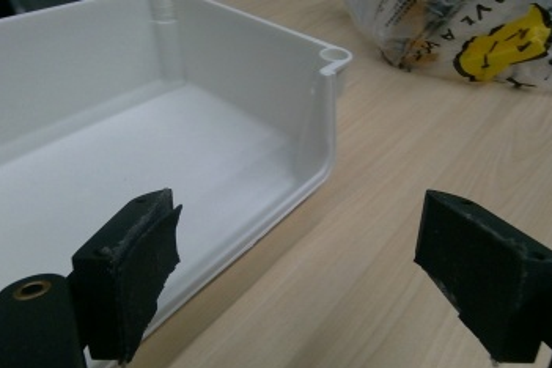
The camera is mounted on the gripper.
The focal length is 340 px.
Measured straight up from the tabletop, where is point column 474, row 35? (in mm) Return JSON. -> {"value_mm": 50}
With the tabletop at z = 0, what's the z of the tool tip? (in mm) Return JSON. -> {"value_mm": 82}
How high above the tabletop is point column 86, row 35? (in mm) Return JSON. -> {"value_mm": 57}
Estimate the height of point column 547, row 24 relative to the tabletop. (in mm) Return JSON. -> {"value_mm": 58}
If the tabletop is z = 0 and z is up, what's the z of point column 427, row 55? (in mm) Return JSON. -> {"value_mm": 22}
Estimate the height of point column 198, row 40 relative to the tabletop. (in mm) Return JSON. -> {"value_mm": 46}
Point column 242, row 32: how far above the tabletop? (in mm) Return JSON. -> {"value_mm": 67}
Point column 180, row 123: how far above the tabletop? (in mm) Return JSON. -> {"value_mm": 0}
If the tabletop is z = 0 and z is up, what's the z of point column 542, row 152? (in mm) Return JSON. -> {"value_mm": 0}
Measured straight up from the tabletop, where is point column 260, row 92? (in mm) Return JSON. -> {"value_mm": 29}
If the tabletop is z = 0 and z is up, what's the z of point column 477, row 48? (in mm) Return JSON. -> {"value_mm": 38}
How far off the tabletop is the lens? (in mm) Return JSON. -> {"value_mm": 169}
